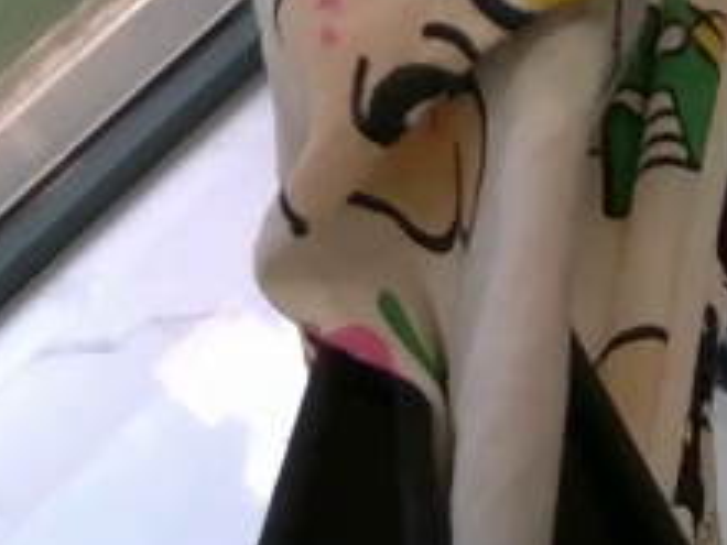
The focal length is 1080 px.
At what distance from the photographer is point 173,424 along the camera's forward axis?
1.438 m

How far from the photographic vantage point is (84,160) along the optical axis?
167.6 centimetres

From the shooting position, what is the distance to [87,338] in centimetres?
156.1

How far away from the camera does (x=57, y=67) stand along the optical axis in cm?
158.8

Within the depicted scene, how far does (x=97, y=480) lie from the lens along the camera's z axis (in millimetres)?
1423

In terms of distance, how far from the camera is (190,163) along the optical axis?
1.697 metres

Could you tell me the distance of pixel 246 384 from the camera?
4.719ft
